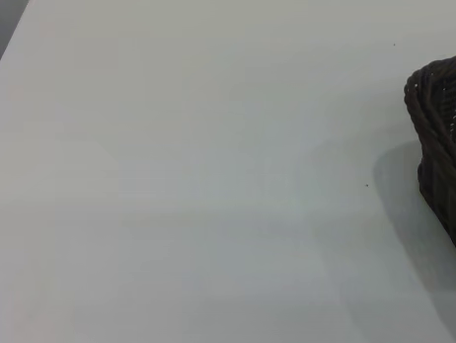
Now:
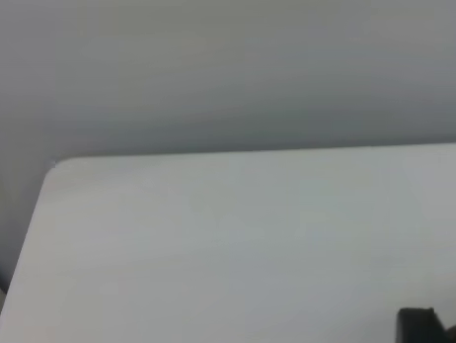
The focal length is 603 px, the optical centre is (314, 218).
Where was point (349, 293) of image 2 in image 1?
[348, 66]
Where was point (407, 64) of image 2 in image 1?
out of view
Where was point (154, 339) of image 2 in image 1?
[152, 85]
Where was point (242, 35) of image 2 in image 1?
out of view
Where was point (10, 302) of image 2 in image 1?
[9, 41]
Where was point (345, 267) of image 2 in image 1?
[347, 45]
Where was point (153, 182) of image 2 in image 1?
out of view
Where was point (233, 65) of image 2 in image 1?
out of view
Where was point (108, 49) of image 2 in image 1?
out of view
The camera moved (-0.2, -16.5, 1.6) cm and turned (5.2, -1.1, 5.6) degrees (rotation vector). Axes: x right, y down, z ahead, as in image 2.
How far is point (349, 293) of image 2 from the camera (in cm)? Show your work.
Match in image 1: (348, 66)
Lens distortion: small
Without the rotation = (348, 66) rotated by (-5.2, 1.1, -5.6) degrees = (347, 120)
Parallax in y = 120 - 293 = -173 px
Pixels from centre = 120 - 218 = -98 px
Depth = (focal length * move down - pixels from centre * move ahead) / parallax = (603 * (-16.5) - (-98) * 1.6) / (-173) = (-9949.5 - (-156.8)) / (-173) = -9792.7 / (-173) = 56.6 cm
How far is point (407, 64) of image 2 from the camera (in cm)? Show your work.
Match in image 1: out of view, so can't triangulate
Depth: about 66.5 cm
